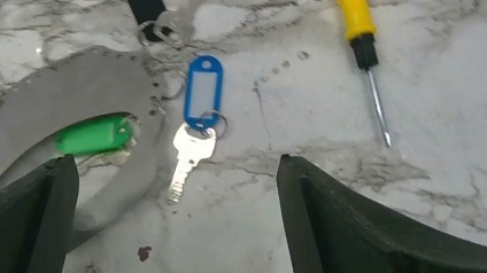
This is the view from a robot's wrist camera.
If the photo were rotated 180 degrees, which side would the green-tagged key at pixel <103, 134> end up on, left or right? right
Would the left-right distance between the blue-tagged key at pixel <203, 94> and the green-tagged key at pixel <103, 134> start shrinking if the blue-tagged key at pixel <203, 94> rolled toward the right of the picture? no
